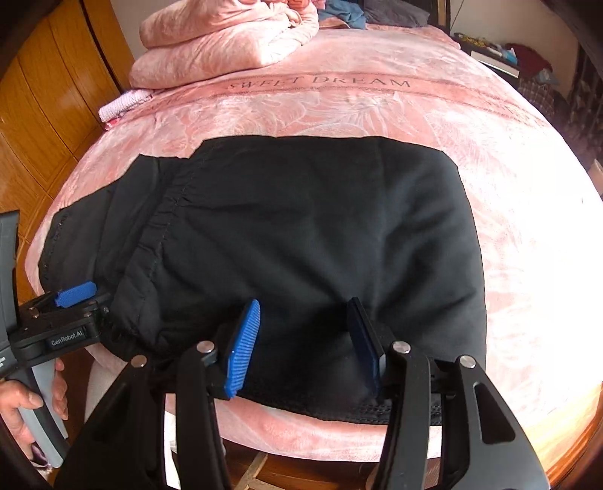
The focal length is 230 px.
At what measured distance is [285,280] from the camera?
0.422ft

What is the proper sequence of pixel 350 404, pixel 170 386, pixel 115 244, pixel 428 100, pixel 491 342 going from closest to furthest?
pixel 170 386, pixel 350 404, pixel 491 342, pixel 115 244, pixel 428 100

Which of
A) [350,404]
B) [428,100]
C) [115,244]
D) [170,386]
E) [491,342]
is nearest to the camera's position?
[170,386]

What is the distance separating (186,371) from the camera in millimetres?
61

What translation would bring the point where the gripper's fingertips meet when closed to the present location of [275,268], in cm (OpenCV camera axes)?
(-1.7, -2.4, 0.2)

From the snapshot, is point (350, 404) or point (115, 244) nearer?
point (350, 404)

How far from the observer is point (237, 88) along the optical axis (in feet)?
1.40

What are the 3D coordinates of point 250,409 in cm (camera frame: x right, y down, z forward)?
(-3.7, 11.3, 12.9)

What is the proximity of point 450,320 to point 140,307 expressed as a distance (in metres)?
0.19

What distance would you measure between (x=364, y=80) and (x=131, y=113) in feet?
2.67

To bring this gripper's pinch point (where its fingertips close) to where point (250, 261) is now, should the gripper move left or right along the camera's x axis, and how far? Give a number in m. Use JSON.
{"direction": "left", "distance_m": 0.033}

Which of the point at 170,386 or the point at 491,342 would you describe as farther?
the point at 491,342

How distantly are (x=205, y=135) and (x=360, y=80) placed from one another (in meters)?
0.32

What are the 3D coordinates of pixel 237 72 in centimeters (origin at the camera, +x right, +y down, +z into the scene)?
(-19.0, -50.9, 51.4)

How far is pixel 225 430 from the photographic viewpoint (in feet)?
0.40

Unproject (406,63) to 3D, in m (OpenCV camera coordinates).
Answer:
(0.279, -0.498, 0.431)

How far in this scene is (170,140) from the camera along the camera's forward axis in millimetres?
350

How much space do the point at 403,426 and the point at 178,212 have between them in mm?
183

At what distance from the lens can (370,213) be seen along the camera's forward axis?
0.14 m

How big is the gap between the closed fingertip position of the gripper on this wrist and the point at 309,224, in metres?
0.05

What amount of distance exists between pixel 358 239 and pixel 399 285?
1.43 inches

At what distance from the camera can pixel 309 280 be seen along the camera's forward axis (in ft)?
0.42

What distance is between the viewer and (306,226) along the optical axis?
0.14 m

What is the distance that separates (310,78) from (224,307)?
0.48 m

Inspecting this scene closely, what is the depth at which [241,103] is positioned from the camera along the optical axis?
0.37m

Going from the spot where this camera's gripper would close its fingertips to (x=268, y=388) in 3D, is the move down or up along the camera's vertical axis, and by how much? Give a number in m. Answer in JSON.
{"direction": "down", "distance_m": 0.040}

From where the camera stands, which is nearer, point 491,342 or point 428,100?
point 491,342
